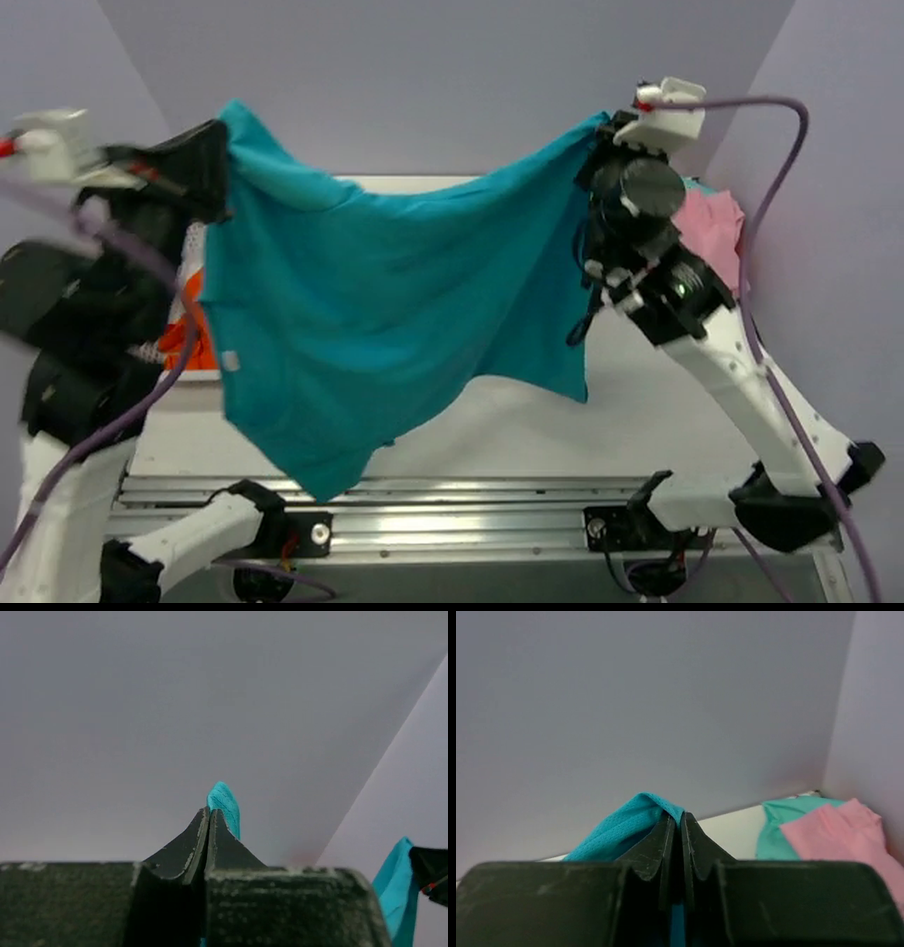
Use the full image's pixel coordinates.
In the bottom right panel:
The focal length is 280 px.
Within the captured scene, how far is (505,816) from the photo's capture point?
65.8cm

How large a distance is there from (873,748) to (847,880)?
670mm

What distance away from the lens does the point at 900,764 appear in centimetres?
51.5

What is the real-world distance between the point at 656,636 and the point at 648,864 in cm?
47.3

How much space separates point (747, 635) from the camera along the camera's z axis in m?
0.495

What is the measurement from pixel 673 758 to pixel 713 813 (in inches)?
9.47

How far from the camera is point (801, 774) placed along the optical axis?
0.756 meters

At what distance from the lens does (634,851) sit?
3.49 inches

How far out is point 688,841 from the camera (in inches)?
3.83

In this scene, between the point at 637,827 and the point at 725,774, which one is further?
the point at 725,774

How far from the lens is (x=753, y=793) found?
0.771 metres

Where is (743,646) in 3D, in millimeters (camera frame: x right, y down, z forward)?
(120, -243, 506)

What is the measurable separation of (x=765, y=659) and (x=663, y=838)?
52.6 centimetres

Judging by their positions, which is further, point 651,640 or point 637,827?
point 651,640

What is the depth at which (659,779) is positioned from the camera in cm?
67.2

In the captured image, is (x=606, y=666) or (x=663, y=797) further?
(x=663, y=797)

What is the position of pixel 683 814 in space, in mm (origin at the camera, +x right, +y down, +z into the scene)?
(2, 18, 135)
